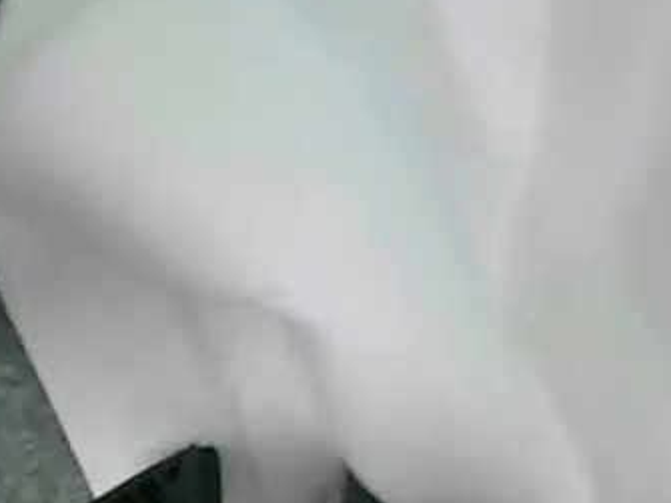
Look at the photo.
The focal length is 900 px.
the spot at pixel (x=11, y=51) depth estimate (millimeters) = 98
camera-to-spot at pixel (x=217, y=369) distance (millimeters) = 118
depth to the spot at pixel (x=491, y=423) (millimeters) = 120
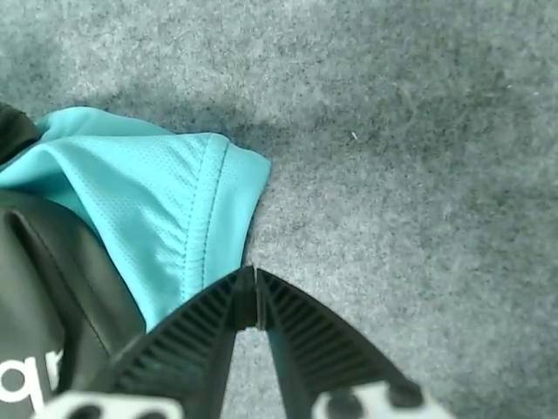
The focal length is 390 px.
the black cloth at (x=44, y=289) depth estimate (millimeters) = 126
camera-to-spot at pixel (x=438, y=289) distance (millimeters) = 182
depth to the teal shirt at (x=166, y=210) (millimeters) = 149
